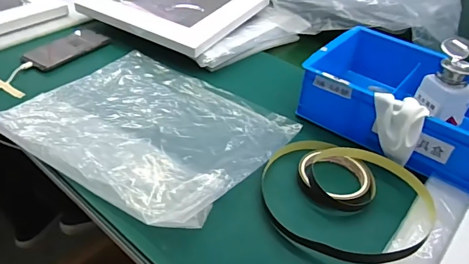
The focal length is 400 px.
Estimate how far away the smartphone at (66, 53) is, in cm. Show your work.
Opposite edges: (32, 66), (102, 35)
Physical span across the line of sight ~ 13.9 cm
Span in the image = sqrt((102 - 32)**2 + (66 - 35)**2) = 77 px
Depth = focal length * physical span / span in the image = 400 * 13.9 / 77 = 72.2 cm
